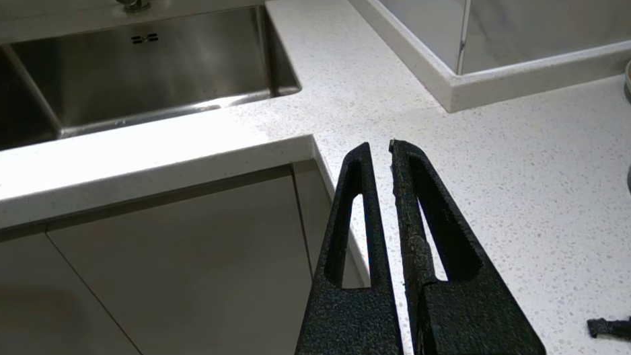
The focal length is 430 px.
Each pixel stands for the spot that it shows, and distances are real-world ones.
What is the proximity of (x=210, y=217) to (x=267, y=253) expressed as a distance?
122 millimetres

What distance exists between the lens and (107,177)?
527 mm

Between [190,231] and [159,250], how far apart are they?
0.05m

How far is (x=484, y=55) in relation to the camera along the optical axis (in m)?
0.52

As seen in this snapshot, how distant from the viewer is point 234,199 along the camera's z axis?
1.997 feet

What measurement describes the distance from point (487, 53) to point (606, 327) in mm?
340

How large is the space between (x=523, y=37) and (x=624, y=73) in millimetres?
193

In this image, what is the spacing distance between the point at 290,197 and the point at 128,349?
0.41 meters

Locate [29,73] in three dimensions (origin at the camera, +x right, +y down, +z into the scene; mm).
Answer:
(-564, -207, 906)

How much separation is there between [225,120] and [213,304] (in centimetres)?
33.1

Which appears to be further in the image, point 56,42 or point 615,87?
point 56,42

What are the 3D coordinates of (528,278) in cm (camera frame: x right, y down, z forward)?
(18.6, 8.8, 36.5)

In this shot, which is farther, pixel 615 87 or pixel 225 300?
pixel 225 300

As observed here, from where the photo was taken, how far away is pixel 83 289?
655 mm

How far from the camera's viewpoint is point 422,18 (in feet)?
1.95

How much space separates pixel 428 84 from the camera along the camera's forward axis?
58.6 centimetres

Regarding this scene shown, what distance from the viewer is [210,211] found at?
61.3 cm

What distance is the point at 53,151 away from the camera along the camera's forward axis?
572 millimetres

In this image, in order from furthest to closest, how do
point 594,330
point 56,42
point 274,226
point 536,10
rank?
point 56,42 → point 274,226 → point 536,10 → point 594,330

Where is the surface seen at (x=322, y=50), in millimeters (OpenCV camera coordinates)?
(13, -209, 713)

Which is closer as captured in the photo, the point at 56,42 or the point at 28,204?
the point at 28,204

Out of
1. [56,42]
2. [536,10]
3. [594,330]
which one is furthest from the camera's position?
[56,42]

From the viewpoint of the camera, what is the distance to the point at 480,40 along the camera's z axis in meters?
0.51
